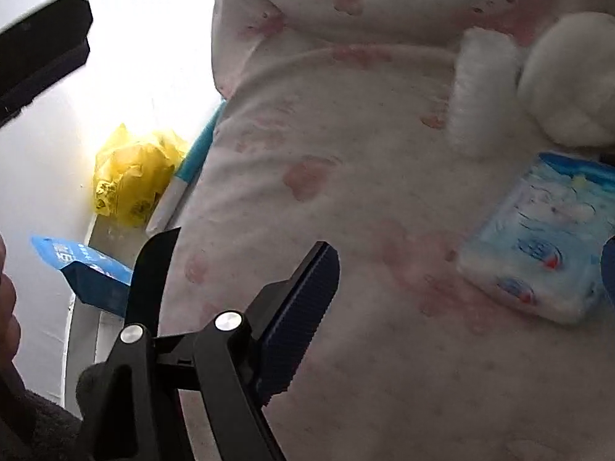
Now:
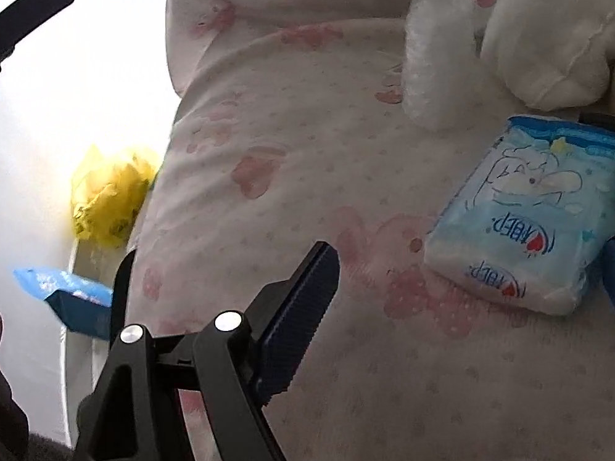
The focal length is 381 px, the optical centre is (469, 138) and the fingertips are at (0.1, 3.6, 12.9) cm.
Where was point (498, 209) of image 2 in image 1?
[523, 231]
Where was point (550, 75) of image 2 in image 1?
[578, 117]
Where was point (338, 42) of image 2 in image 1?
[387, 64]
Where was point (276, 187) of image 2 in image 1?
[326, 194]
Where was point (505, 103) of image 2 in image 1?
[536, 138]
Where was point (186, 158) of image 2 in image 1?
[236, 156]
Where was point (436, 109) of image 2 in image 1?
[476, 139]
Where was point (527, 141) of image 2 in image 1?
[552, 175]
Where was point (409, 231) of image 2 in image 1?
[445, 244]
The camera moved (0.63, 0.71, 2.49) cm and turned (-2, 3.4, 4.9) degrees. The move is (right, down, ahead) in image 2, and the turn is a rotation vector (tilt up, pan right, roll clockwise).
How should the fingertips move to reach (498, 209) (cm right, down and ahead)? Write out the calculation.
Same point in image 1: (523, 231)
Lens distortion: too large to triangulate
Depth: about 12.4 cm
Right of the camera = (x - centre x) * depth / focal length = (498 - 469) * 12.4 / 381 = 0.9 cm
Down from the camera = (y - centre y) * depth / focal length = (209 - 138) * 12.4 / 381 = 2.3 cm
Offset = (right, down, depth) - fingertips = (0.9, 2.3, 12.4) - (0.1, 3.6, 12.9) = (0.8, -1.3, -0.5) cm
Between the fingers? maybe
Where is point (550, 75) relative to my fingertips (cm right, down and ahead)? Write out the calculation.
Same point in image 1: (578, 117)
Lens distortion: small
With the camera's turn undone = (578, 117) rotated by (2, -3.4, -4.9) degrees = (552, 96)
Parallax in y = 96 - 75 = 21 px
Pixels from centre = 96 - 138 = -42 px
Depth = (focal length * move down - pixels from centre * move ahead) / parallax = (381 * 0.71 - (-42) * 2.49) / 21 = (270.51 - (-104.58)) / 21 = 375.09 / 21 = 17.9 cm
Right of the camera = (x - centre x) * depth / focal length = (550 - 469) * 17.9 / 381 = 3.8 cm
Down from the camera = (y - centre y) * depth / focal length = (75 - 138) * 17.9 / 381 = -3.0 cm
Offset = (right, down, depth) - fingertips = (3.8, -3.0, 17.9) - (0.1, 3.6, 12.9) = (3.7, -6.6, 5.0) cm
Between the fingers? no
